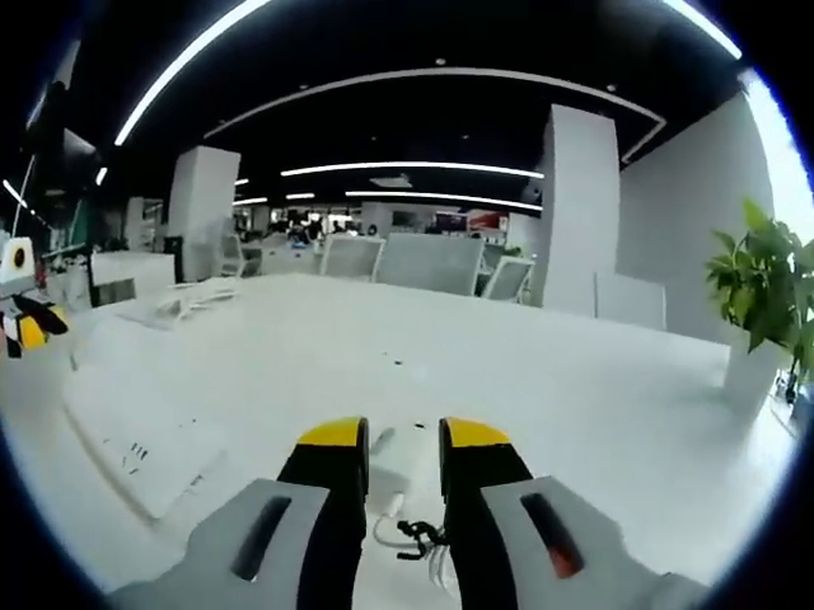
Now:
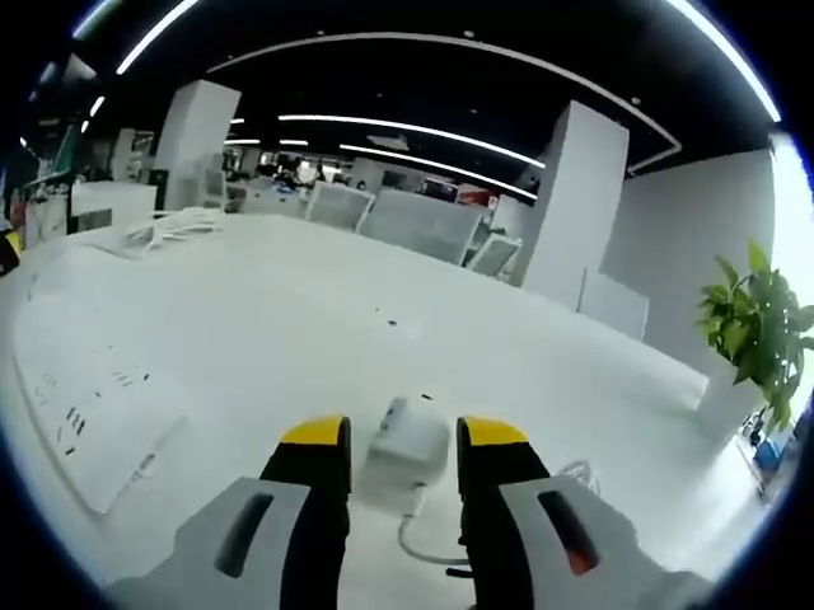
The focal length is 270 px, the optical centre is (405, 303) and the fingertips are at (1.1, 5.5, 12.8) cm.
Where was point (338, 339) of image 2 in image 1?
[351, 383]
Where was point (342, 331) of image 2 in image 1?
[354, 375]
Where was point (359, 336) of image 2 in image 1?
[369, 378]
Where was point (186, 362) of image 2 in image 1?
[225, 410]
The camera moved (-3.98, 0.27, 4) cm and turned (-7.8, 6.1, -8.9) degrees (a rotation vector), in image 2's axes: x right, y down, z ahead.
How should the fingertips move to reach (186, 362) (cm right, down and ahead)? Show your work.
Same point in image 1: (225, 410)
Lens distortion: too large to triangulate
Estimated depth ~ 14.4 cm
Right of the camera ~ -15.8 cm
Down from the camera ~ 4.3 cm
Offset = (right, down, depth) - fingertips = (-15.8, 4.3, 14.4) - (1.1, 5.5, 12.8) = (-16.9, -1.2, 1.6) cm
Would closing now pinch that exact spot? no
